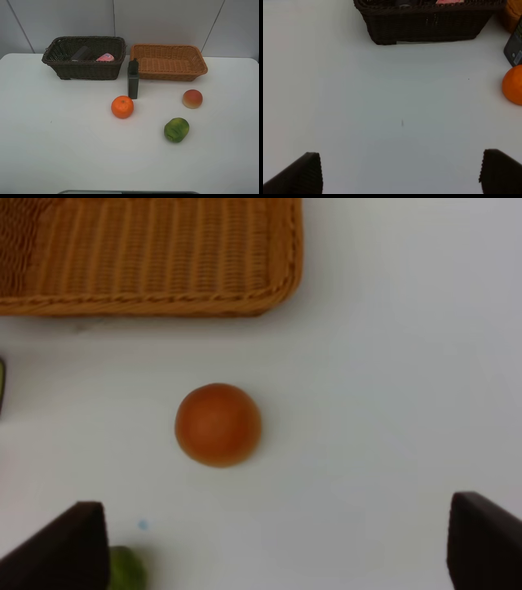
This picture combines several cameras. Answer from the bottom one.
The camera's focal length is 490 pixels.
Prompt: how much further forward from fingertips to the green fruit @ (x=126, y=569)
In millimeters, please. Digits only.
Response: 174

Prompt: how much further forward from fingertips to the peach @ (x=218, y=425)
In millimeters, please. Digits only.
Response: 223

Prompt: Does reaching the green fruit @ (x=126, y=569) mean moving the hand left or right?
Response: left

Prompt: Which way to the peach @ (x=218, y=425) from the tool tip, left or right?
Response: left

